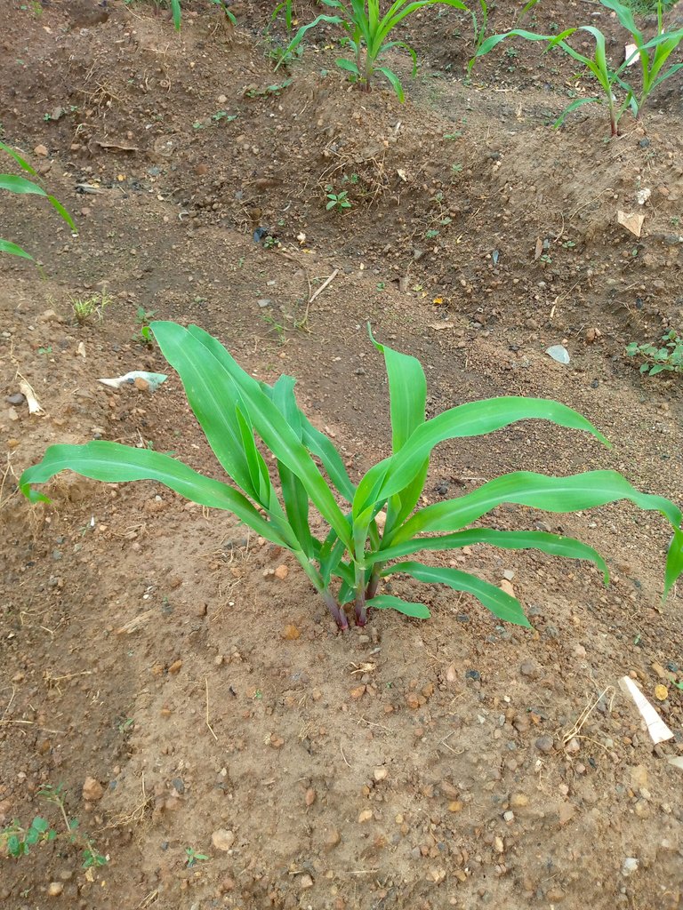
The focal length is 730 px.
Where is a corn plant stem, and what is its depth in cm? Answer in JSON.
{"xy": [323, 590], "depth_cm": 64.1}
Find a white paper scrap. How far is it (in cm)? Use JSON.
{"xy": [646, 712], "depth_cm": 65.4}
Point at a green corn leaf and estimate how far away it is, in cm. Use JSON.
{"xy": [143, 468], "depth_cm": 56.9}
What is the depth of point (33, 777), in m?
0.649
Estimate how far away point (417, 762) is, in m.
0.614
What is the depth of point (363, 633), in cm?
67.6
